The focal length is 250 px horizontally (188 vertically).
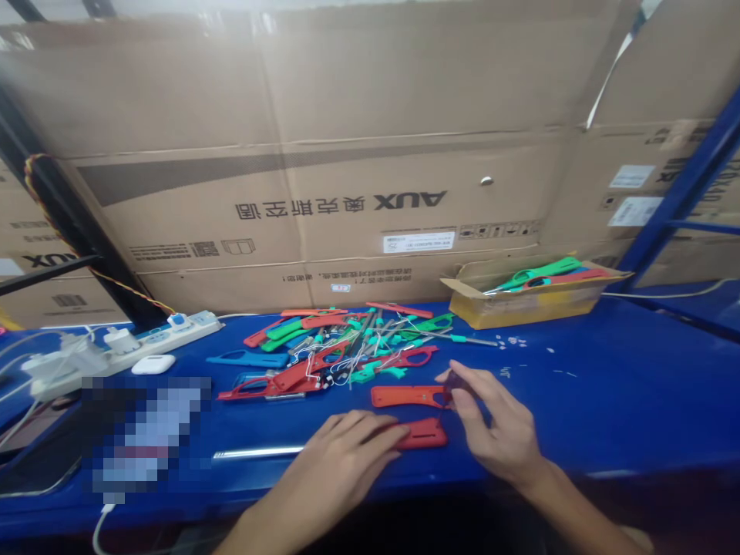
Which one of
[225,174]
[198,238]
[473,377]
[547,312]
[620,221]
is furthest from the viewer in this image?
[620,221]

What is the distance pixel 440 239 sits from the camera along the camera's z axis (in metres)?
0.523

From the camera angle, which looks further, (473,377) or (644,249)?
(644,249)

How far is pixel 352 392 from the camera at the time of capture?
369 mm

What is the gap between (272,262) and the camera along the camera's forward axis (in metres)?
0.500

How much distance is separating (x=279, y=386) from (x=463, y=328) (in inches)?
14.68

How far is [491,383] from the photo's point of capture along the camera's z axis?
0.244 meters

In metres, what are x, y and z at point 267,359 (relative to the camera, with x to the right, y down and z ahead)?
(-0.183, 0.191, 0.419)

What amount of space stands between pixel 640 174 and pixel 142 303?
1066 millimetres

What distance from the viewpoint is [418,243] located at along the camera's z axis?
1.706 feet

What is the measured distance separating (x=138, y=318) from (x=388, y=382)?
0.581m

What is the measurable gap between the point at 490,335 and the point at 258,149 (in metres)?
0.600

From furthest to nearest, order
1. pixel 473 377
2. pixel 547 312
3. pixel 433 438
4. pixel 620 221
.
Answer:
pixel 620 221
pixel 547 312
pixel 433 438
pixel 473 377

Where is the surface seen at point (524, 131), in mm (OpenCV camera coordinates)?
(244, -310, 429)

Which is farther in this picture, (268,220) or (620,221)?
(620,221)

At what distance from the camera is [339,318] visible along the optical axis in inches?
20.66

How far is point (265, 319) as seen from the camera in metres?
0.540

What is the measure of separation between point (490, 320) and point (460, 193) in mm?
321

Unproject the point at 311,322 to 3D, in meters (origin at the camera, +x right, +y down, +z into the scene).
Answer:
(-0.123, 0.121, 0.496)

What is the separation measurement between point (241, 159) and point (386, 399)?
21.06 inches

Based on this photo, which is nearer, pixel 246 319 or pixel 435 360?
pixel 435 360

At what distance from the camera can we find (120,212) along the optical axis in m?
0.399

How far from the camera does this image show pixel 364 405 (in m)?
0.344
